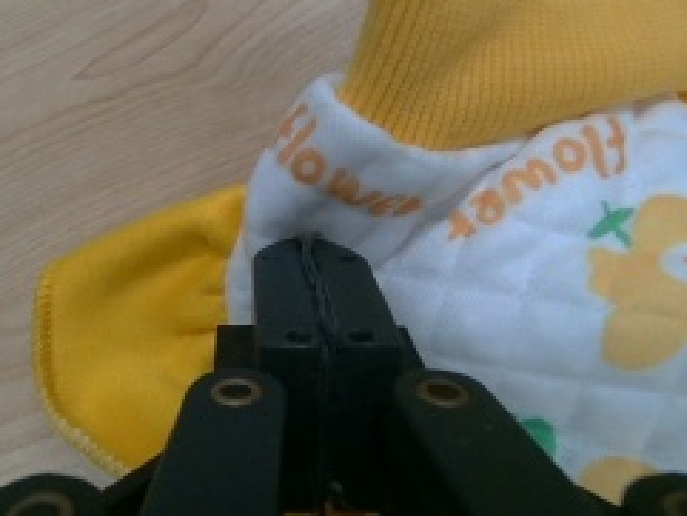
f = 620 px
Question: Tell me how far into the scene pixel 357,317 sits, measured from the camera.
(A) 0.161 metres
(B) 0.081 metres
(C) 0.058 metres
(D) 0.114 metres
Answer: (B) 0.081 metres

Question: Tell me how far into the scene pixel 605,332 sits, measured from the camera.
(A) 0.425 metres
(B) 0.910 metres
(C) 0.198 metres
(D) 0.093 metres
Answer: (D) 0.093 metres

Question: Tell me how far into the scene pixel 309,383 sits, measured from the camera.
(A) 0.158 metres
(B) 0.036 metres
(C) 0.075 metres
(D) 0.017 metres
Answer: (C) 0.075 metres

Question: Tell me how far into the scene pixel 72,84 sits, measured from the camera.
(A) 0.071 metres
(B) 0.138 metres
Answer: (B) 0.138 metres

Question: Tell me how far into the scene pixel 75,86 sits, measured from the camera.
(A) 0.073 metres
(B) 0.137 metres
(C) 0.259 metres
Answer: (B) 0.137 metres

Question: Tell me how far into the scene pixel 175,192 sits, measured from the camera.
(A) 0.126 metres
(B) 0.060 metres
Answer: (A) 0.126 metres

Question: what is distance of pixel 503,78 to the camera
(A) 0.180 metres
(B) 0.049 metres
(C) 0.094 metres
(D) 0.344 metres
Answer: (C) 0.094 metres

